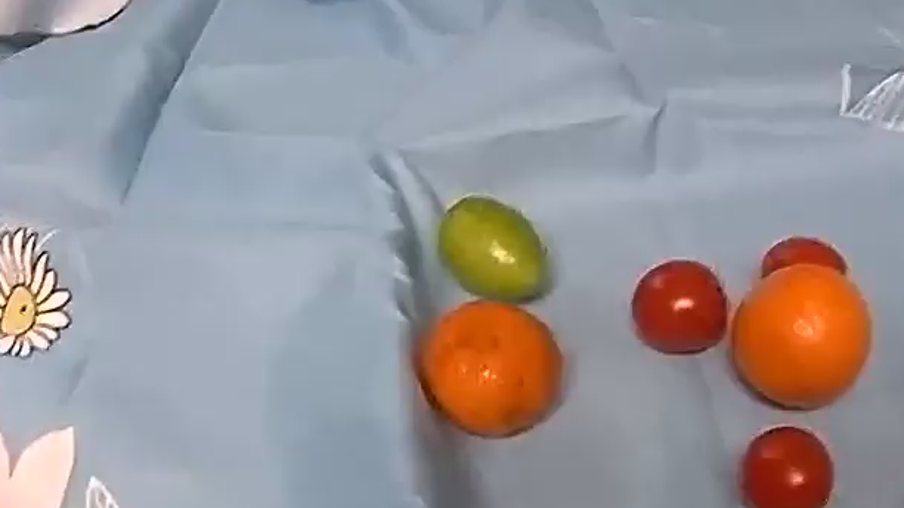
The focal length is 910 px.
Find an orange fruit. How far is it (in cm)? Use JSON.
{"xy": [802, 328], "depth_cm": 26.8}
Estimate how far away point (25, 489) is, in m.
0.272
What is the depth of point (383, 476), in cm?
24.9
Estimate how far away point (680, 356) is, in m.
0.307
